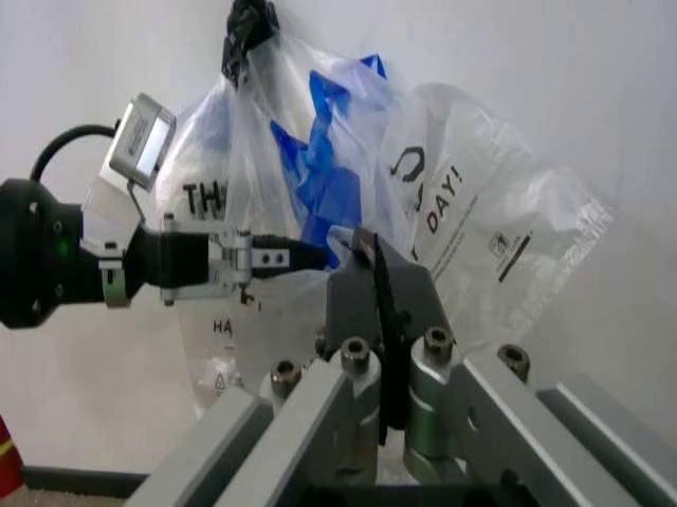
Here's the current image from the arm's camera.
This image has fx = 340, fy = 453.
Query: When you look at this photo, can you tell me which of the two, the spot at pixel (67, 223) or the spot at pixel (90, 43), is positioned farther away from the camera that took it? Answer in JSON.
Result: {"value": "spot at pixel (90, 43)"}
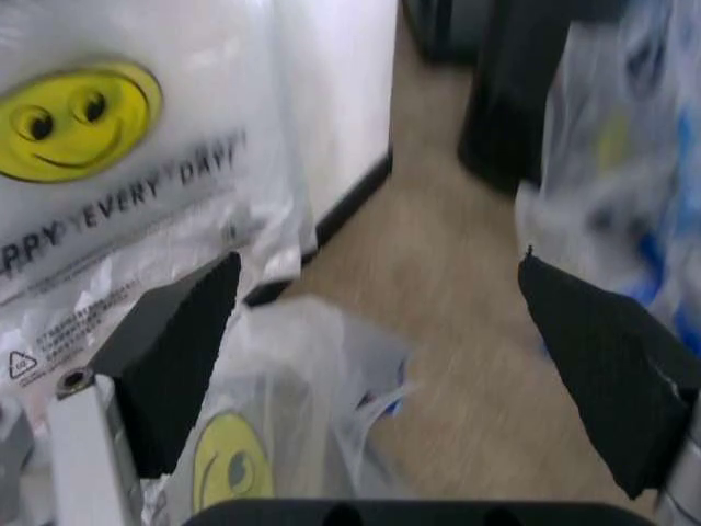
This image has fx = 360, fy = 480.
Query: When you look at this photo, can you tell me which of the two, the spot at pixel (519, 160) or the spot at pixel (59, 149), is positioned farther away from the camera that took it? Answer in JSON.
Result: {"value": "spot at pixel (519, 160)"}
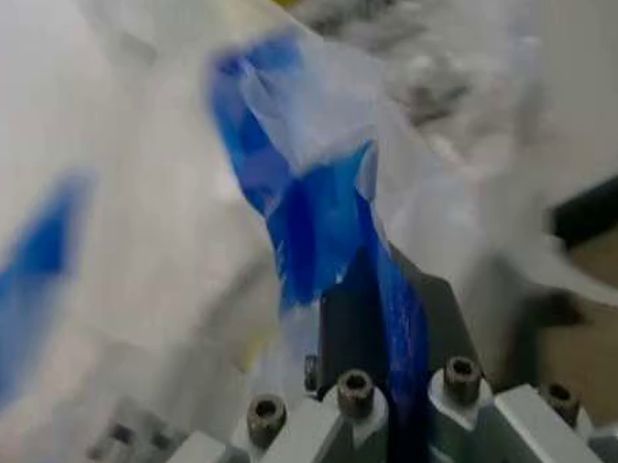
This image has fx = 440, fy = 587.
Query: When you look at this photo, can you tell me which of the two, the spot at pixel (587, 293) or the spot at pixel (26, 212), is positioned farther away from the camera that took it? Answer in JSON.
Result: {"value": "spot at pixel (26, 212)"}
